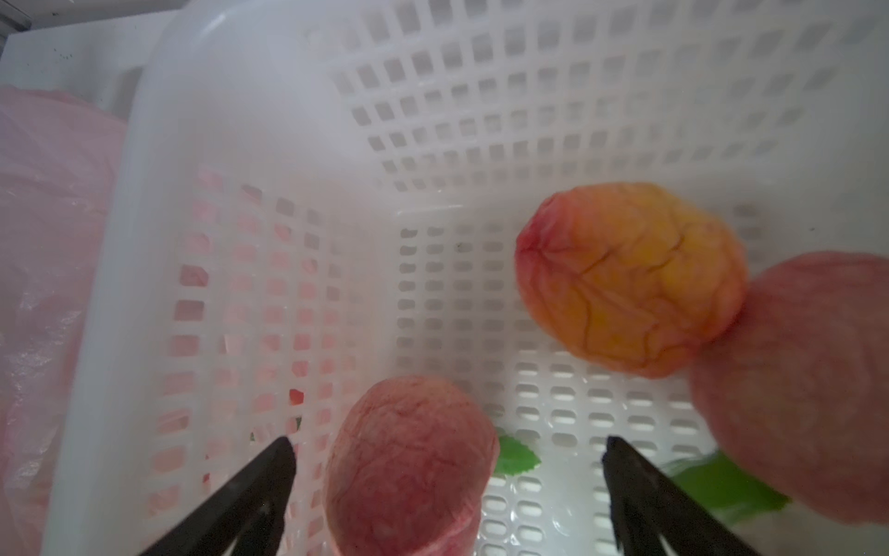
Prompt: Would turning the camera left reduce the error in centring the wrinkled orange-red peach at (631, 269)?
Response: No.

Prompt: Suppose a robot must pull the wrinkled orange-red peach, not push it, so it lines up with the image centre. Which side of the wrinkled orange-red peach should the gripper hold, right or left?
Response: Left.

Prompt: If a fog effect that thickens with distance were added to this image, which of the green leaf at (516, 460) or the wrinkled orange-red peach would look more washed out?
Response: The green leaf.

